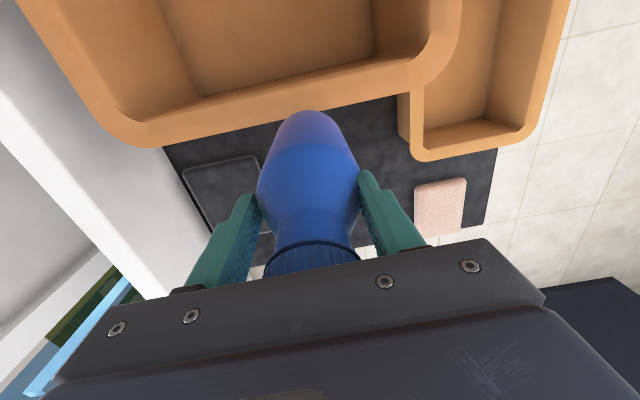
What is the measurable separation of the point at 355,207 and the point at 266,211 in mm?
50

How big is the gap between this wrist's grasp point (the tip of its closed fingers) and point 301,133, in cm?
4.2

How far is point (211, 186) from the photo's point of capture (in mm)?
555

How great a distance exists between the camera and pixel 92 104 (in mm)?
266

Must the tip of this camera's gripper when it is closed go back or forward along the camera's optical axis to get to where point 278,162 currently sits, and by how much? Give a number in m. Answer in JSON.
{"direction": "back", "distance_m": 0.019}

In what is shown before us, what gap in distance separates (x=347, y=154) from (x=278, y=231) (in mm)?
65

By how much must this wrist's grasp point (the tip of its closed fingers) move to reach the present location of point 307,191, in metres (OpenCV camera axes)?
(0.003, -0.001, -0.037)

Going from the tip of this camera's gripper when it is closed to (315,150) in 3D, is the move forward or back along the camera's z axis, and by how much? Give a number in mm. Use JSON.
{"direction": "back", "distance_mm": 20}

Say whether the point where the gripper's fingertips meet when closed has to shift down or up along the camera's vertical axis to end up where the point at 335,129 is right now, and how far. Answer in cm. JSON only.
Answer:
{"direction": "up", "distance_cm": 5.5}

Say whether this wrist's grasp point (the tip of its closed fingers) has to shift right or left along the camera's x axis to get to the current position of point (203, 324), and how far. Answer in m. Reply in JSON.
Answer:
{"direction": "left", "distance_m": 0.020}

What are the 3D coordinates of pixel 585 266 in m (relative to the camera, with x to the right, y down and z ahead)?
(2.452, 0.614, 2.162)

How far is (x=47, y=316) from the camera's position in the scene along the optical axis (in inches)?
24.98

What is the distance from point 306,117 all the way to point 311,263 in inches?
6.04

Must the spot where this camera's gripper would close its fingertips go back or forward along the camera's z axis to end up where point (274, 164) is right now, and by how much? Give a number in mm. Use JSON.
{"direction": "back", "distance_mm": 18}

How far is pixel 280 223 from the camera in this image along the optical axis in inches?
4.47

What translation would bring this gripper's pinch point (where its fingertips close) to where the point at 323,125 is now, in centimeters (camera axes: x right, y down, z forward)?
(1.2, -5.5, 2.9)

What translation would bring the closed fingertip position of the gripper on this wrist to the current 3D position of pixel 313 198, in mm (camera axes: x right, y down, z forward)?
(6, 2, -39)

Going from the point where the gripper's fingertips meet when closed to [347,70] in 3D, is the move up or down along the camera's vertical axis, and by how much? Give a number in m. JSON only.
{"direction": "up", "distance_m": 0.157}

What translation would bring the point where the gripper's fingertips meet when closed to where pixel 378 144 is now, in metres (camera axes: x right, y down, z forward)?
(0.147, -0.128, 0.400)

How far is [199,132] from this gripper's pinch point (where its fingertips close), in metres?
0.209
